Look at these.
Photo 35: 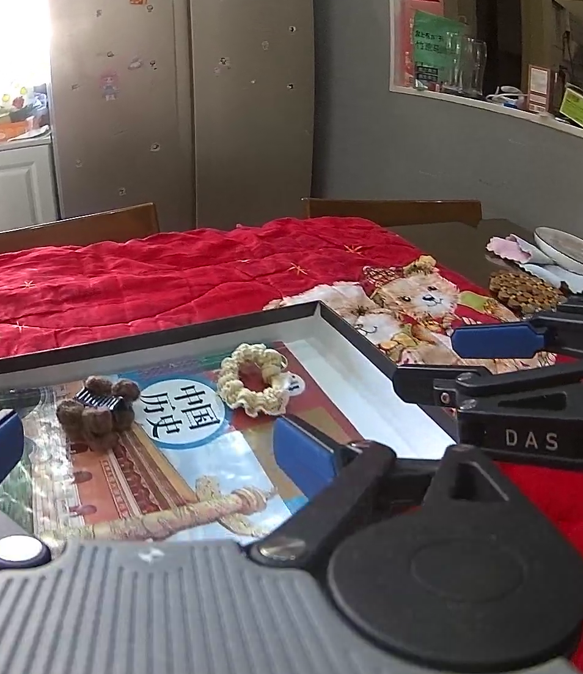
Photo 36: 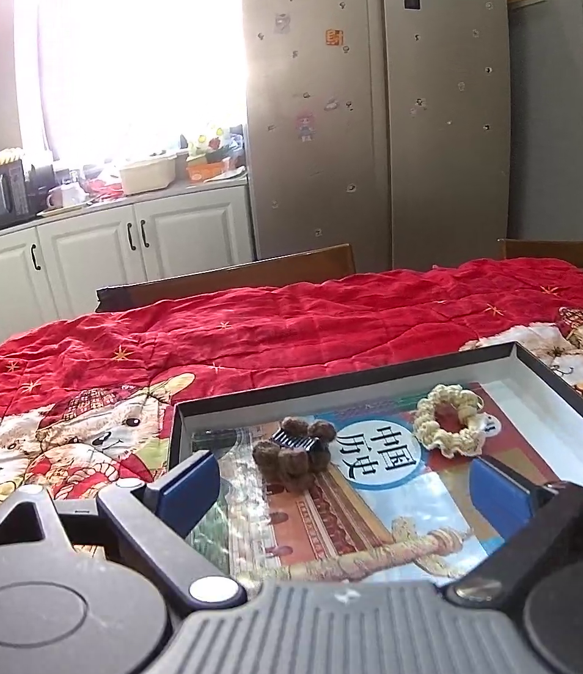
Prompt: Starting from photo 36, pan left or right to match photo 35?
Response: right

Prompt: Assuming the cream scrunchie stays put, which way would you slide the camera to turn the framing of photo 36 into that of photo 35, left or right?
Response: right

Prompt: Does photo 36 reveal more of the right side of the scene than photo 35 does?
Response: no

